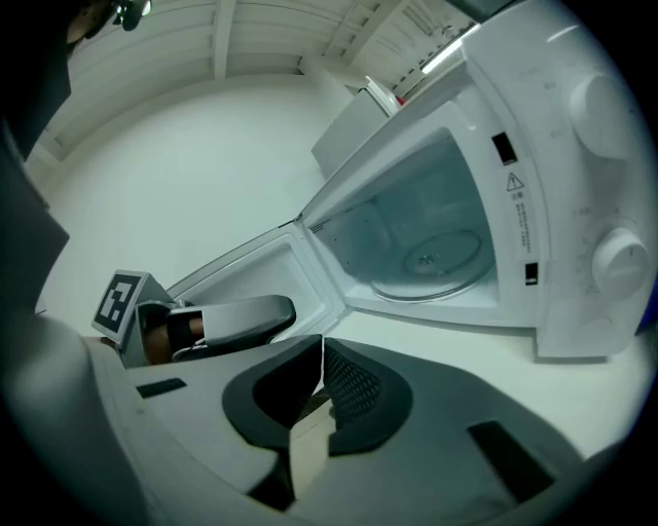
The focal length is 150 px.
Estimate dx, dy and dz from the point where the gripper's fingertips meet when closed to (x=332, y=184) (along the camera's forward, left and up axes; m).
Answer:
(0.094, -0.013, 0.159)

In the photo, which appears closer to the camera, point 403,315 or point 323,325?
point 403,315

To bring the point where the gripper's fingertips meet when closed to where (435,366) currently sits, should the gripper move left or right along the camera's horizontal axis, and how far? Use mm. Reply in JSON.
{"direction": "right", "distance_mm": 59}

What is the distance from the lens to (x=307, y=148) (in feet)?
3.11

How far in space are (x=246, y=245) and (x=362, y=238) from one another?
0.28 metres

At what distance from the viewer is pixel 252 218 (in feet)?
2.47

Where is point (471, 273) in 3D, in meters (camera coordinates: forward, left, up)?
(0.187, -0.217, -0.019)

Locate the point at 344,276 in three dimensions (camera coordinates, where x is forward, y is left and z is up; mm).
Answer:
(355, -39, -36)

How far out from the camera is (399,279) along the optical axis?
29.4 cm

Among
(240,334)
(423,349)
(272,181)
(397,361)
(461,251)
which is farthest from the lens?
(272,181)

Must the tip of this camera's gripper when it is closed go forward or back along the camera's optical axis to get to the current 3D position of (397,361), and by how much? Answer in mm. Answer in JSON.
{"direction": "back", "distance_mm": 40}

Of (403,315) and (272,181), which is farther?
(272,181)

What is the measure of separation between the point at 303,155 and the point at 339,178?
975 millimetres

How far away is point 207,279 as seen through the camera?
227 mm

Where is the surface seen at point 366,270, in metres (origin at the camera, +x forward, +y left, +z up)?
(0.394, -0.099, -0.024)

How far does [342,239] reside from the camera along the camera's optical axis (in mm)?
373

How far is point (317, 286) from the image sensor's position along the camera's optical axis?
0.33 meters

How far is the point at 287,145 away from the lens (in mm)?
883

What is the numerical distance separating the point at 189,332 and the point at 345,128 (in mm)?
930

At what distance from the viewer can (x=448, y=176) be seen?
0.843 feet

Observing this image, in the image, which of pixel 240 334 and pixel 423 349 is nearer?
pixel 240 334

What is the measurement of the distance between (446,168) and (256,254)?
16.71 inches

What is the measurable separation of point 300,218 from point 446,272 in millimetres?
293

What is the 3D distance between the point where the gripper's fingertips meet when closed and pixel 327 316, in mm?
235

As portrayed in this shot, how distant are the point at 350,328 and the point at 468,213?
364 mm

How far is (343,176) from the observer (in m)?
0.18

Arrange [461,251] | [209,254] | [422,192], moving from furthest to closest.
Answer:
[209,254] → [422,192] → [461,251]
